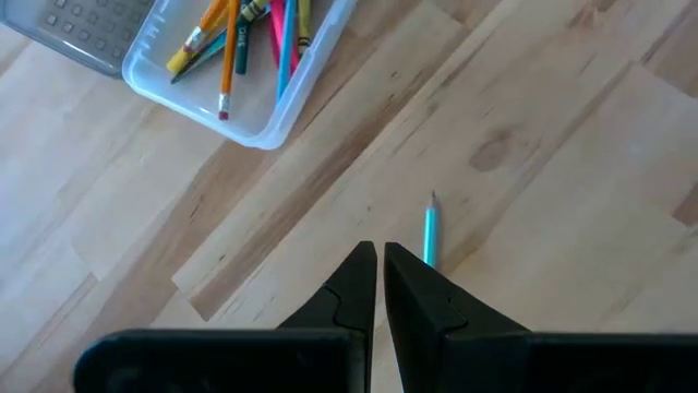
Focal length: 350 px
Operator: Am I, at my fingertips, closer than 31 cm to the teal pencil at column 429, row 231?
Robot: Yes
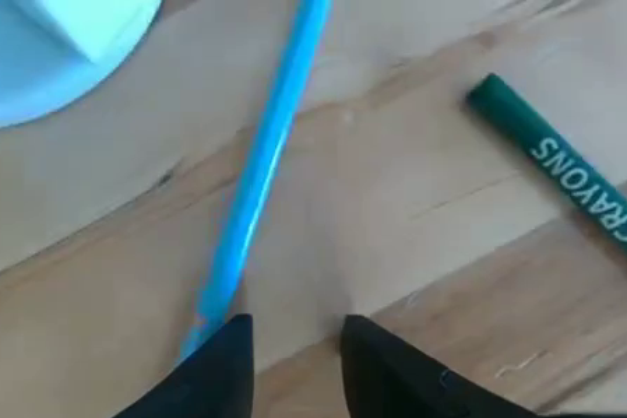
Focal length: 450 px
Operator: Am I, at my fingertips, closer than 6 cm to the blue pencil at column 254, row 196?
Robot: Yes
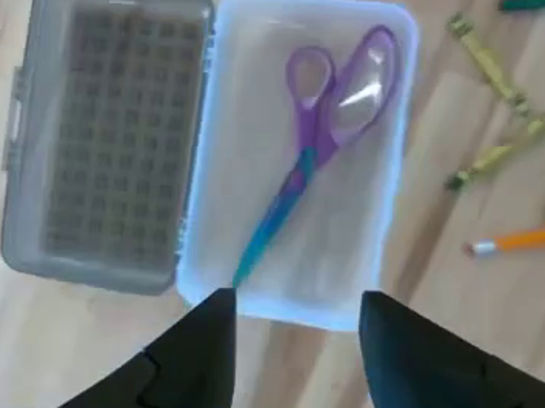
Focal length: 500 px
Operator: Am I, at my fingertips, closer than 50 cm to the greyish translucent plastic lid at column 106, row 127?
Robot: Yes
